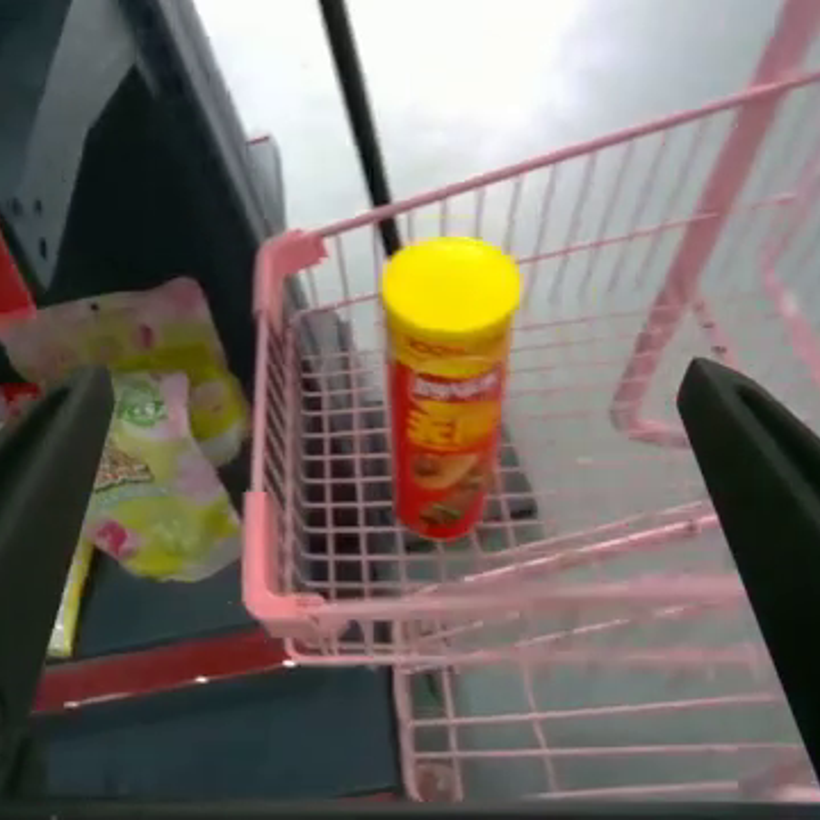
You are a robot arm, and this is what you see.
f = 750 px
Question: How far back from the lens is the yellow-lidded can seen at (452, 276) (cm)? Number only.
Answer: 36.6

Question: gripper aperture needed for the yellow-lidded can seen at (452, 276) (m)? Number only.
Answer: 0.059

